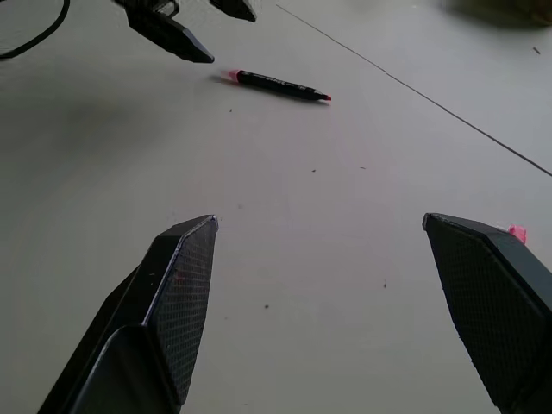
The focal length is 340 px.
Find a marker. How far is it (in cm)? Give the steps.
Location: (240, 77)
Edge pixels: (223, 72), (330, 99)
Size in pixels = sqrt((330 - 223)**2 + (99 - 72)**2) = 110 px
Physical size ~ 11.3 cm
Distance = focal length * physical size / size in pixels = 340 * 11.3 / 110 = 34.9 cm
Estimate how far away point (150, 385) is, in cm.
6.3
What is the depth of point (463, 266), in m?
0.080
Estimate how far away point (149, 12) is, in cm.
26.9
